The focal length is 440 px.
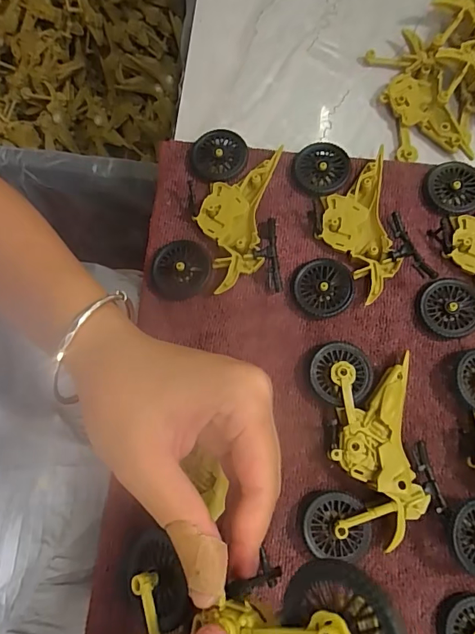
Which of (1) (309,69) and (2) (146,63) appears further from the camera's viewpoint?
(2) (146,63)

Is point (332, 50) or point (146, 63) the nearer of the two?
point (332, 50)

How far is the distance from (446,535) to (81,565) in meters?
0.249

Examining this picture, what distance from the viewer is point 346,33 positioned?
0.334 m

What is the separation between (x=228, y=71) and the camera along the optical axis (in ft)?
1.059

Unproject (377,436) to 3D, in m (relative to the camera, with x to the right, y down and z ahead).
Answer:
(0.078, 0.067, 0.246)

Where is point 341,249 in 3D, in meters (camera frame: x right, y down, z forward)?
(0.066, -0.043, 0.281)

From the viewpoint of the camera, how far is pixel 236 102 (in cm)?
31.9

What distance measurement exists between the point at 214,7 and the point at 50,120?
0.370m

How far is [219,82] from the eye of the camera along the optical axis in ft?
1.052

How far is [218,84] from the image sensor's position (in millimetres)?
320

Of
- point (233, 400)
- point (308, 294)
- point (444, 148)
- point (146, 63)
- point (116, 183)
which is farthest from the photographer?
point (146, 63)

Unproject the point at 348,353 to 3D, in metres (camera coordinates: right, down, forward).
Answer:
(0.066, 0.022, 0.262)

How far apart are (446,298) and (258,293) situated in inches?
4.54

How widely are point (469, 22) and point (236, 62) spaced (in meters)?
0.166

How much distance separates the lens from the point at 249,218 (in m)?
0.286

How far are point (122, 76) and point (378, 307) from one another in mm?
531

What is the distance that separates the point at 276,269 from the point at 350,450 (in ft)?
0.370

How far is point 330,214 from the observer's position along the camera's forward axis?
0.936 ft

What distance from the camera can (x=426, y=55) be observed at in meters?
0.312

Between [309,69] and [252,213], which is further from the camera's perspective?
[309,69]

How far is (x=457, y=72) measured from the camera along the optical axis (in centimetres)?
29.8

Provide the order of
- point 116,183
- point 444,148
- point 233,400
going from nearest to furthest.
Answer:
point 233,400
point 444,148
point 116,183
